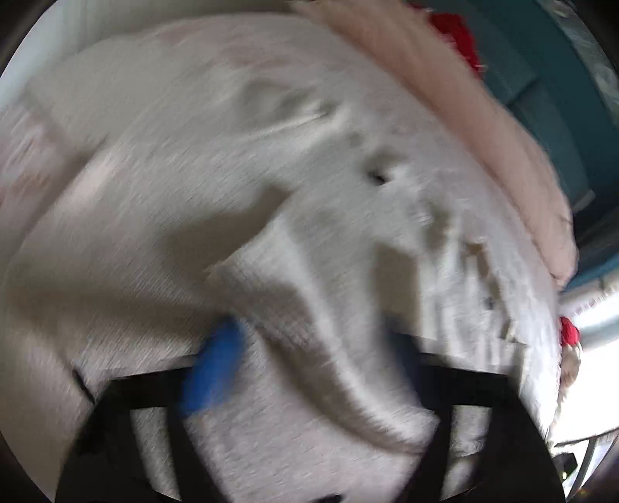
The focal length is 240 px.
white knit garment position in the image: (x=239, y=185)
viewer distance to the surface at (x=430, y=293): 8 in
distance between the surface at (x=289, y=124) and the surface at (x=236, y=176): 4 in
